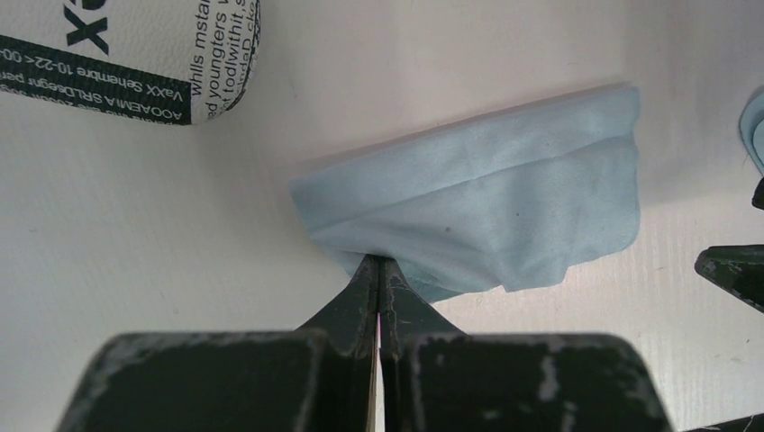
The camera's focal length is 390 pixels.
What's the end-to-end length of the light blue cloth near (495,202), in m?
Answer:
0.129
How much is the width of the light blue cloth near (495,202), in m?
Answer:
0.068
